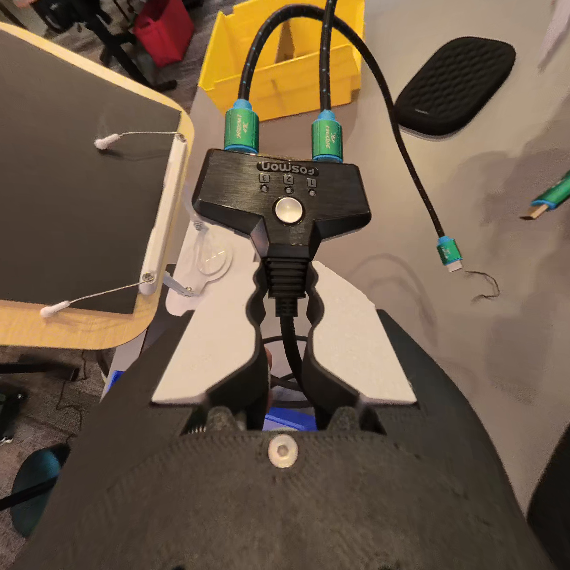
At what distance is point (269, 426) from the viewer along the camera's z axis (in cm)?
33.5

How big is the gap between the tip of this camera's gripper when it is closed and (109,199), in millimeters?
249

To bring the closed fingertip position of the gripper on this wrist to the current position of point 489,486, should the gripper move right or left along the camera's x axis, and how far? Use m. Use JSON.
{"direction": "right", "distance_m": 0.040}

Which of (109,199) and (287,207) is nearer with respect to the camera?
(287,207)

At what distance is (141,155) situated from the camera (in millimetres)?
295

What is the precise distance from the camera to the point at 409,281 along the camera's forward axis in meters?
0.343

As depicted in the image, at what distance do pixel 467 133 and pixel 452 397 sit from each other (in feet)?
1.574

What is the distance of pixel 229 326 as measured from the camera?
8.5cm

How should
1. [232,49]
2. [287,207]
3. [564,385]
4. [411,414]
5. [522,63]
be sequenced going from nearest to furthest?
[411,414] < [287,207] < [564,385] < [522,63] < [232,49]

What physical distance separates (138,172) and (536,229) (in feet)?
1.672

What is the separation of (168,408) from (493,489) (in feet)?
0.237

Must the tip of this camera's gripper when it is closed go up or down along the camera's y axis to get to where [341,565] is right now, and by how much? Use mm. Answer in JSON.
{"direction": "down", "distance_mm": 53}

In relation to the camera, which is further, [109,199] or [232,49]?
[232,49]

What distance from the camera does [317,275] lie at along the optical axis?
112 mm

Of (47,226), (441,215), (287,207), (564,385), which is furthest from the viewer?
(441,215)

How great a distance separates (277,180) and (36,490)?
1927mm

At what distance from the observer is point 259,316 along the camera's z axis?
0.346 feet

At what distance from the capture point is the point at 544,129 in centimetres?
34.3

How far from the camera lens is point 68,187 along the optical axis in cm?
25.4

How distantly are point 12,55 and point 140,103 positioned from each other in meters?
0.120

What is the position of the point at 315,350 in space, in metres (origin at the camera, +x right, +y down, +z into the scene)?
(0.010, 0.021, 0.075)

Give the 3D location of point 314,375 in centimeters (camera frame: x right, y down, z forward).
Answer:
(0.9, 2.7, 7.0)

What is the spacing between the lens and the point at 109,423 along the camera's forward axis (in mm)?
57

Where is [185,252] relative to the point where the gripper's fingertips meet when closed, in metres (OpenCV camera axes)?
(-0.202, -0.056, 0.340)

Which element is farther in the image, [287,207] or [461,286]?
[461,286]

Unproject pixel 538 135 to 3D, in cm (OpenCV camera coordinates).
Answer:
(36.3, -21.5, 34.3)

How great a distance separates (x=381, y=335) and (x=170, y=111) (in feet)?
1.321
